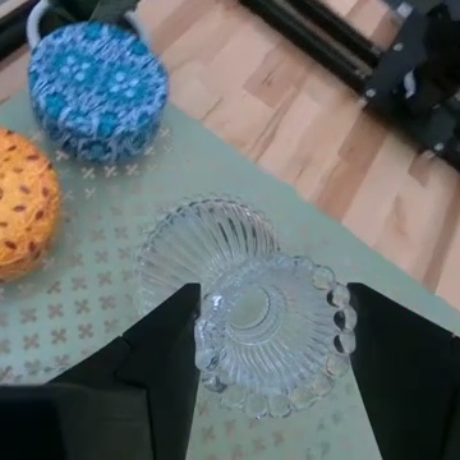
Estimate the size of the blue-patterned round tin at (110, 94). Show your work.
Physical span ≈ 6.1 cm
Endpoints: (28, 77), (164, 106)
Span in pixels = √((164 - 28)² + (106 - 77)²) = 139 px
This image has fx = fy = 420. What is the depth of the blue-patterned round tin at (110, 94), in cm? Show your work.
Distance = focal length · physical span / span in pixels = 420 · 6.1 / 139 = 18.4 cm
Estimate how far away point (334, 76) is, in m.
0.527
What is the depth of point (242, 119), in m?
0.452
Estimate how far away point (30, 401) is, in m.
0.035
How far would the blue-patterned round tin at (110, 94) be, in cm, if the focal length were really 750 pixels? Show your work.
Distance = focal length · physical span / span in pixels = 750 · 6.1 / 139 = 32.9 cm
